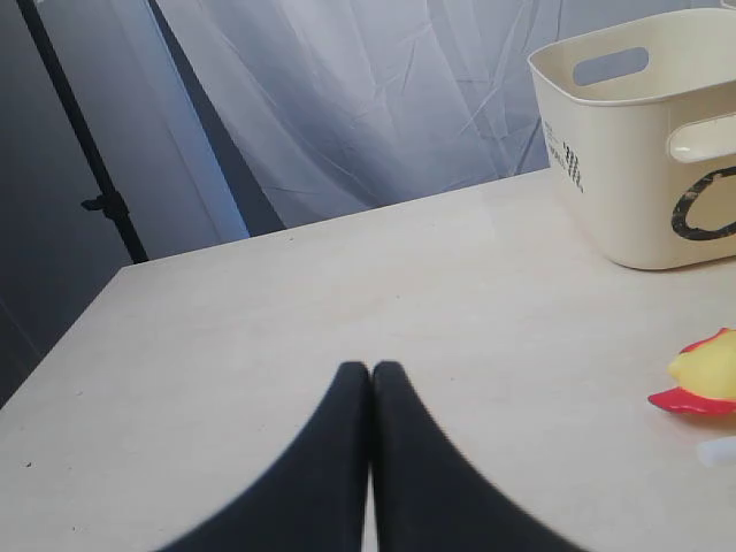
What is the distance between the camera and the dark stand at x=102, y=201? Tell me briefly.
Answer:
Close to 0.825 metres.
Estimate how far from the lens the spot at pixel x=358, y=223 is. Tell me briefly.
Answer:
It's about 0.692 metres away.
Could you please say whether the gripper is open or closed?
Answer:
Closed
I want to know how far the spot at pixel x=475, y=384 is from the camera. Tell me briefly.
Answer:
It's roughly 0.397 metres from the lens.
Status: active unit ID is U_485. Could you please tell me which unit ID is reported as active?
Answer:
U_485
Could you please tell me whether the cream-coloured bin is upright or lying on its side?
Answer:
Upright
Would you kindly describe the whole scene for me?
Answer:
A pale, mostly empty tabletop fills much of the view, with a cream bin with handle openings at the back right. A yellow and red object and a whitish item sit near the right edge. Behind the table are hanging translucent sheeting and a dark pole, and the dark gripper is in the foreground.
